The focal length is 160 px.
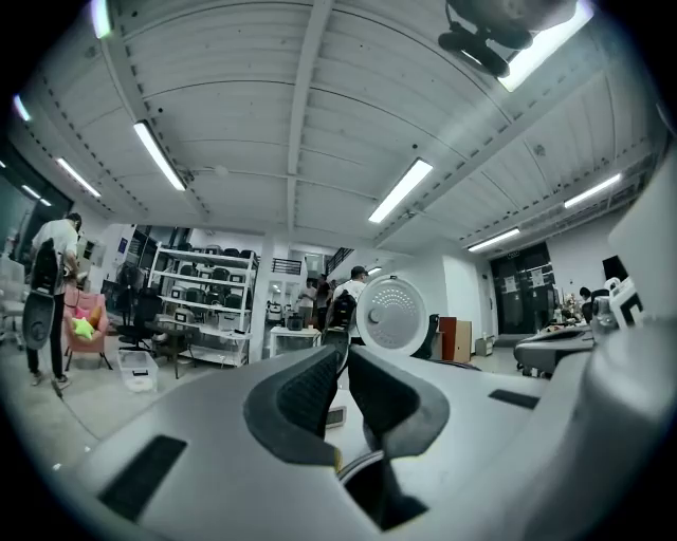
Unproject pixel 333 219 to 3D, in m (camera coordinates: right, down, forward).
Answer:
(-0.166, -0.978, 3.033)

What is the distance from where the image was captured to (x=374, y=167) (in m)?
1.81

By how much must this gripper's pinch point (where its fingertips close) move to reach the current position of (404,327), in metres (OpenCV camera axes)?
(0.192, 0.133, 0.369)

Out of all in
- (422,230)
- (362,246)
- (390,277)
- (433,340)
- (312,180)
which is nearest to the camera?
(390,277)

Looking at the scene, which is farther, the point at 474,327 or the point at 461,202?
the point at 474,327

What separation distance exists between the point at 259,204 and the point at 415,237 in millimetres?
3284

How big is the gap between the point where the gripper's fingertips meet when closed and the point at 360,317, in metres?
0.35

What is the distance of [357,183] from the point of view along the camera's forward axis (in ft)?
6.90

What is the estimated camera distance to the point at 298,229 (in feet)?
10.87

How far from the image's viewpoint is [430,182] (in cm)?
192.2

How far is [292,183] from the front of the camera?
6.232ft

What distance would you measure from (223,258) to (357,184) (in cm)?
242.3

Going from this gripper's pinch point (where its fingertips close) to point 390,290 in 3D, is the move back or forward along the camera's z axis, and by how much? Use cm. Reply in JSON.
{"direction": "forward", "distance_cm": 39.5}

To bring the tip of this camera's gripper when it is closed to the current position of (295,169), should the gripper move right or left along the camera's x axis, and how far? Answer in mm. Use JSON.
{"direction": "left", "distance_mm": 559}

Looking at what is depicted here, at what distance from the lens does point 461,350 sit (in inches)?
101.03

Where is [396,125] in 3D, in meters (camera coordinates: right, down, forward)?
(0.540, -1.451, 1.238)

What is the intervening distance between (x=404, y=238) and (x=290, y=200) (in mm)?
2591

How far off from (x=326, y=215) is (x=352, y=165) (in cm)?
121.2

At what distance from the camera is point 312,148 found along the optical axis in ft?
5.16

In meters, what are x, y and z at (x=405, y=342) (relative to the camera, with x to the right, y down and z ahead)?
(0.201, 0.234, 0.462)

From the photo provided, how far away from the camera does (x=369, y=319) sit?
0.46 metres

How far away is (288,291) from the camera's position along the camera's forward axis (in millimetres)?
7439

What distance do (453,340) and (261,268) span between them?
396.6cm

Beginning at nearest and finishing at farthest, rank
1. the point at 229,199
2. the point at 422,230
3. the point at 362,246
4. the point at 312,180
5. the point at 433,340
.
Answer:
the point at 312,180 < the point at 229,199 < the point at 433,340 < the point at 422,230 < the point at 362,246

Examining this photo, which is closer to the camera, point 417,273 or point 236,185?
point 236,185

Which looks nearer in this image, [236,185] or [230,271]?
[236,185]

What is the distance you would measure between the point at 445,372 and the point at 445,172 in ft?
8.19
